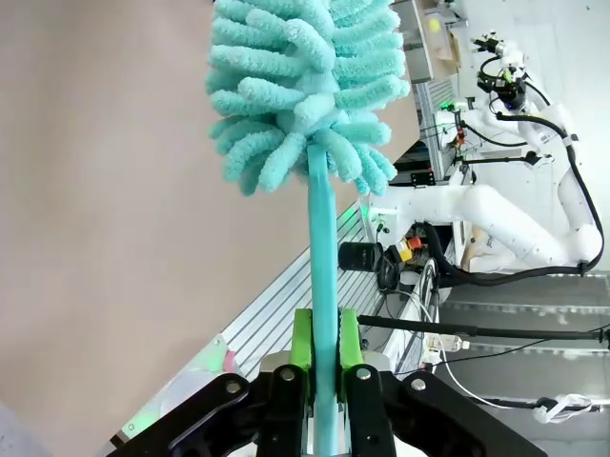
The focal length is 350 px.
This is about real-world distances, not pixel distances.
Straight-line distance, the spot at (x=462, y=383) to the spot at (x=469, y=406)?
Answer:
about 316.3 cm
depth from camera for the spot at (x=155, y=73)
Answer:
about 31.3 cm
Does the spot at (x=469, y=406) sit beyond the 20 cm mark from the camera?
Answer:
no
